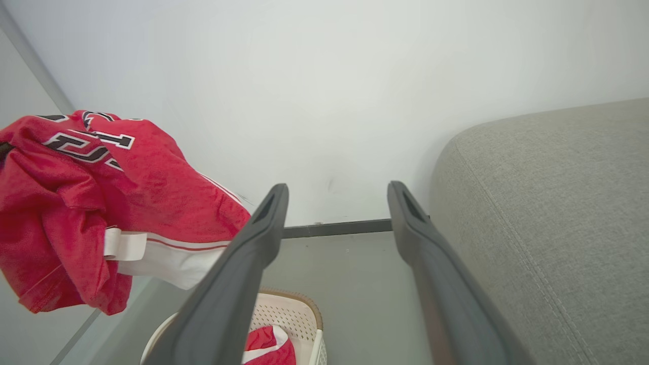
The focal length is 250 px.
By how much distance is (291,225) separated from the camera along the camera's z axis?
752 mm

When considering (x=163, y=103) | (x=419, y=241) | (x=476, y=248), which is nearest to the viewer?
(x=419, y=241)

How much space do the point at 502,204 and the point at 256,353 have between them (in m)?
0.50

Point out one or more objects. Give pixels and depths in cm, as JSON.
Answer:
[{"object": "seat", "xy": [558, 203], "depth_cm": 23.8}, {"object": "lifted clothing", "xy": [76, 203], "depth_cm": 17.7}, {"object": "basket", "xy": [299, 308], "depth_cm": 45.4}, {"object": "black skirting strip", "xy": [335, 228], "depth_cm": 73.0}]

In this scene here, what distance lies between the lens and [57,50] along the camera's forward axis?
52.1 centimetres

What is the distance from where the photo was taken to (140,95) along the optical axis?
56.1cm

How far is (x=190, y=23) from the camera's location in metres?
0.46

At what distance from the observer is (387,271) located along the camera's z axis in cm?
61.4

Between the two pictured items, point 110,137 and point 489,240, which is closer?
point 110,137

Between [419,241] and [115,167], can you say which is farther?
[115,167]

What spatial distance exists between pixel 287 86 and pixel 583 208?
475 millimetres

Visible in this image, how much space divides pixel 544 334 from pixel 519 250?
72mm

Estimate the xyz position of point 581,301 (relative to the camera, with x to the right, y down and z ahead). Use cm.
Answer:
(19.3, 9.3, 18.0)

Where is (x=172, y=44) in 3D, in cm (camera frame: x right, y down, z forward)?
(-30.5, -26.8, 48.8)

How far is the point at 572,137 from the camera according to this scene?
0.30m

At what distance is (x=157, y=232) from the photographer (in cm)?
21.9

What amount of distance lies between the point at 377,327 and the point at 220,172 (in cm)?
52.5

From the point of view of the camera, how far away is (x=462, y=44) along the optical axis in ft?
1.37
